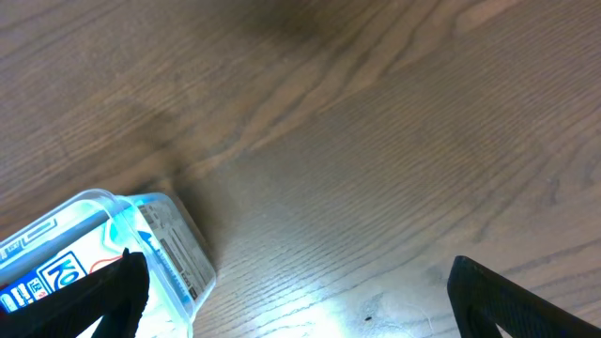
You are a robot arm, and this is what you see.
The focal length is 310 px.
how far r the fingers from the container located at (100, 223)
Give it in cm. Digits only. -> 26.4
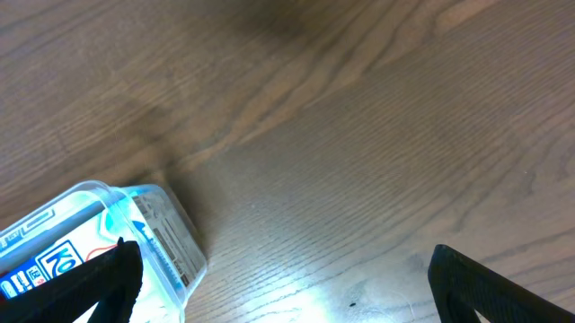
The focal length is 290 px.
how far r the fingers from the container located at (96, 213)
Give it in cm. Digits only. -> 26.4
